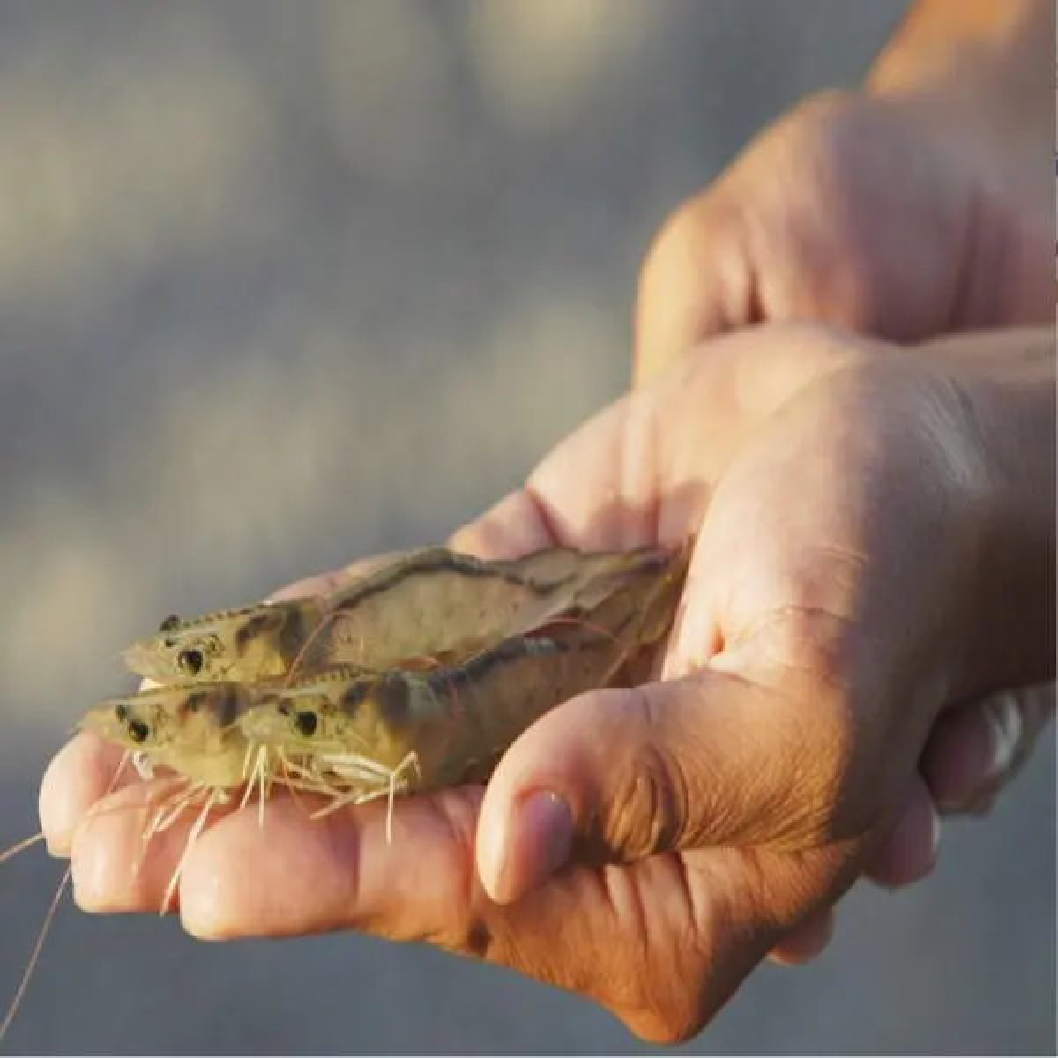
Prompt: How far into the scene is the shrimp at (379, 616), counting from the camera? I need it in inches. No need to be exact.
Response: About 15 inches.

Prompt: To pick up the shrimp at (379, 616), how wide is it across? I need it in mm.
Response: 15 millimeters wide.

